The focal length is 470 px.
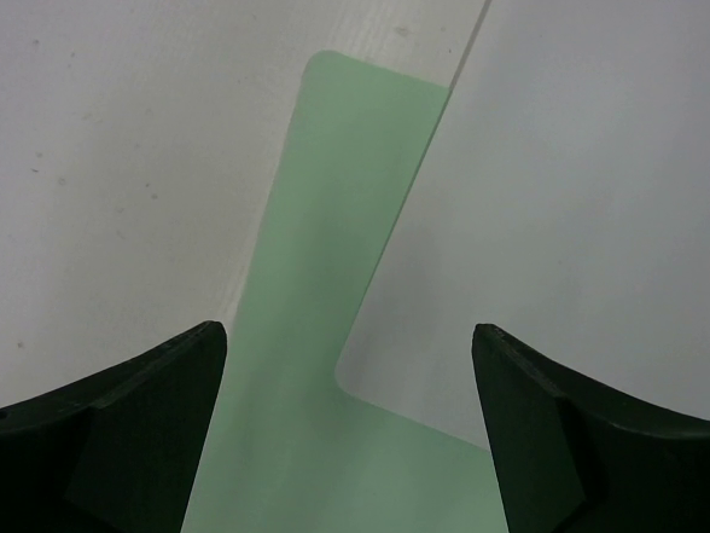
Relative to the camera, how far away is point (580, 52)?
8.97 inches

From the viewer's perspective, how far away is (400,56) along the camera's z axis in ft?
0.749

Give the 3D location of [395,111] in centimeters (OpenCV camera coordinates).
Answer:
(2.0, -7.4, 22.9)

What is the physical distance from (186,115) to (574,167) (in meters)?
0.191

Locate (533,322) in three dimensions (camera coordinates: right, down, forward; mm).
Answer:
(90, 28, 236)

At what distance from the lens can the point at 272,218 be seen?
0.763 ft

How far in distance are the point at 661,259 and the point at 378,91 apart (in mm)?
165

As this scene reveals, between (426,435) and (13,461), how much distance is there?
20.5 centimetres

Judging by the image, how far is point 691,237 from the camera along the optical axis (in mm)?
234

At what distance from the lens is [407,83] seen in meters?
0.229

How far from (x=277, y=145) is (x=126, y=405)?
16.4cm

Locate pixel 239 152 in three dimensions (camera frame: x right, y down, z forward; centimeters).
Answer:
(-5.6, -5.5, 23.1)

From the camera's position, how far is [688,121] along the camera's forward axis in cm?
23.0

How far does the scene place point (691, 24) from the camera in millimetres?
227

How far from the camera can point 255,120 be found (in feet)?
0.754

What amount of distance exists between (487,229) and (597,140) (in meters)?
0.070

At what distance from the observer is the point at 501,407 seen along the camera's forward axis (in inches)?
4.70

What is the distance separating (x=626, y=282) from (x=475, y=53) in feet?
0.448
